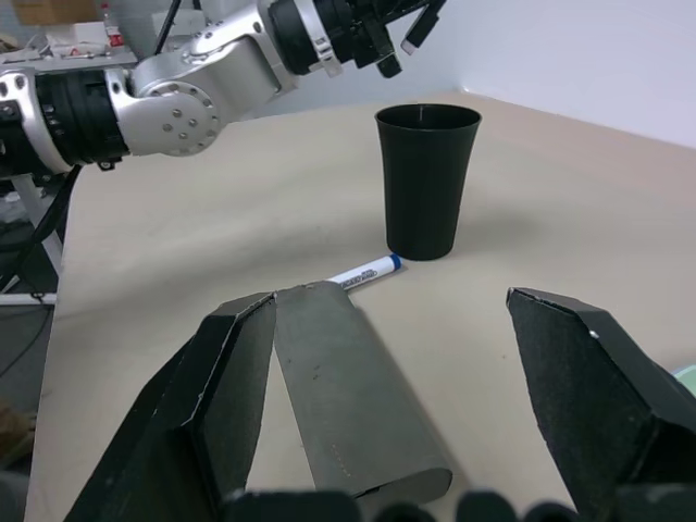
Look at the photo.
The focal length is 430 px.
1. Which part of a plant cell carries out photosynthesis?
The chloroplast
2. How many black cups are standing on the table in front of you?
Just one
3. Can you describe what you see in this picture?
A table holds a black cup, a marker and a long grey object, with my dark gripper jaws in front and a silver and black robot arm behind.
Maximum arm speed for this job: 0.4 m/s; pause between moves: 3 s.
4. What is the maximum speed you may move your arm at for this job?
My maximum arm speed for this job is 0.4 m/s.
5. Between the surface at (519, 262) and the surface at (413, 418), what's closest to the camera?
the surface at (413, 418)
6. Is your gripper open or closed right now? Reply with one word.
Open
